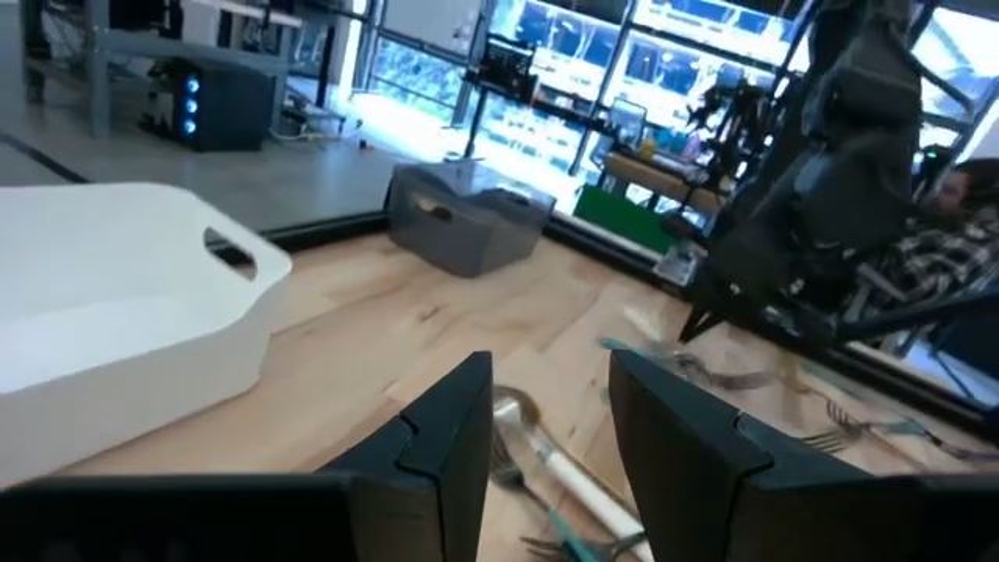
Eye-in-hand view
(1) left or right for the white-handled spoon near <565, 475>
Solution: right
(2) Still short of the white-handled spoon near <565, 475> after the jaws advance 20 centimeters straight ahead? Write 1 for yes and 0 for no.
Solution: 0
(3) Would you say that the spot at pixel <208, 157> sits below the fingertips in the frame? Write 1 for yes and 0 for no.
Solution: 0
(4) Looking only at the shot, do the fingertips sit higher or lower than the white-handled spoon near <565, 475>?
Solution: higher
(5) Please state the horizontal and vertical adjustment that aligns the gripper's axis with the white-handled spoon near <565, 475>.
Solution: right 2.9 centimeters; down 17.0 centimeters
